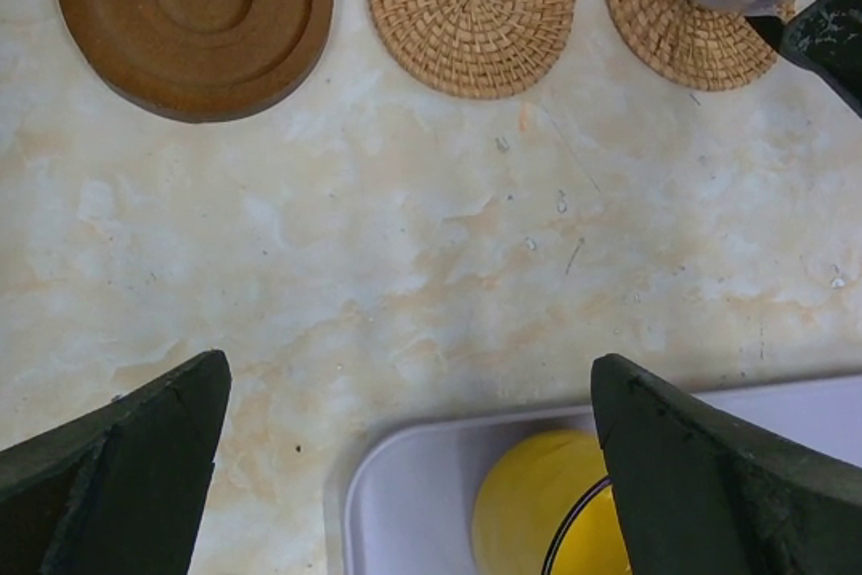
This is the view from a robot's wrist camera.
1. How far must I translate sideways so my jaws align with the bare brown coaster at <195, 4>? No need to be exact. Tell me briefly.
Roughly 9 cm left for the bare brown coaster at <195, 4>.
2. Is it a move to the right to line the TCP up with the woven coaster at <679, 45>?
yes
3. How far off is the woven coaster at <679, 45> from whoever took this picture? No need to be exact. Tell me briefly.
Approximately 30 cm.
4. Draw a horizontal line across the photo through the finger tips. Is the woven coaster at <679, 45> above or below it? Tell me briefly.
In the photo, the woven coaster at <679, 45> is above the finger tips.
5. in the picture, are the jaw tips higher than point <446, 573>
Yes.
